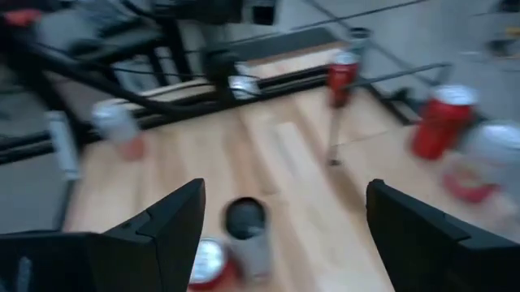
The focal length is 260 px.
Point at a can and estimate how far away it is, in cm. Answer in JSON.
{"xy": [447, 114], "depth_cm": 39.8}
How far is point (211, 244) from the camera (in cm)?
31.2
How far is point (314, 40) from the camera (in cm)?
268.4
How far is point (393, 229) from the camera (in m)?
0.085
